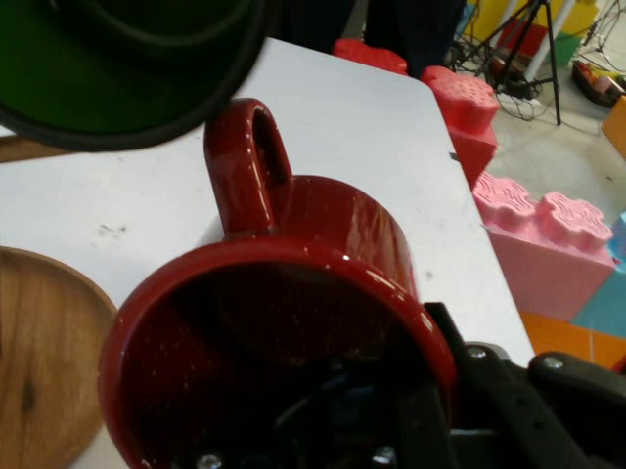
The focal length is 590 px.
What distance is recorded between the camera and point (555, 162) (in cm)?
217.4

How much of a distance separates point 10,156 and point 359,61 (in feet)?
2.58

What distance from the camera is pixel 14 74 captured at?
6.05 inches

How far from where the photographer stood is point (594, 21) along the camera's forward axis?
2955 mm

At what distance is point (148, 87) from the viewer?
174 millimetres

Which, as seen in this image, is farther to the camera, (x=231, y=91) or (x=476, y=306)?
(x=476, y=306)

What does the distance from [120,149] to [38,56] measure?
1.71 inches

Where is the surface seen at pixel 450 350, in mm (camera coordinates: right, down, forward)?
(32, 27, 138)

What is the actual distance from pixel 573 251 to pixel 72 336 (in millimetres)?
941

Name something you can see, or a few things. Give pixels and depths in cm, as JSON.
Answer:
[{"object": "red mug", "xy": [285, 321], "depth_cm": 20.3}]

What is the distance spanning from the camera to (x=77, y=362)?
0.995 feet

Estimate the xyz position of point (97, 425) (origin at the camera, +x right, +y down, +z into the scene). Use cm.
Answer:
(-10.2, 9.0, 28.1)

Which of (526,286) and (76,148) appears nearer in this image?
(76,148)

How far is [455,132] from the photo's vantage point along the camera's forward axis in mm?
905

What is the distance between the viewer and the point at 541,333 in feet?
3.83

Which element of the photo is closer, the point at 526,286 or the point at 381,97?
the point at 381,97

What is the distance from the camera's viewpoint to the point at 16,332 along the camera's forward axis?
306 millimetres

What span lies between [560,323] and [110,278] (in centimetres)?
100.9
